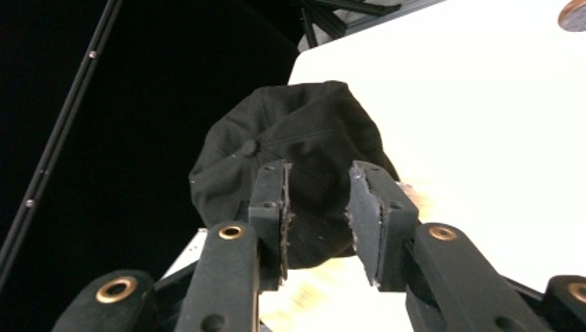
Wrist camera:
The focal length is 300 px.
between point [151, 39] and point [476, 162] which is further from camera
Point [151, 39].
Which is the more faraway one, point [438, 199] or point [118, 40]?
Point [118, 40].
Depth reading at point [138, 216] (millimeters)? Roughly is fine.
1170mm.
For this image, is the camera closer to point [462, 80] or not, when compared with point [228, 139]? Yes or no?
No.
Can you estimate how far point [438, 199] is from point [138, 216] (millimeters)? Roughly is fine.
1124mm.
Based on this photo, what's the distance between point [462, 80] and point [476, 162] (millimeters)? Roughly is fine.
121mm.
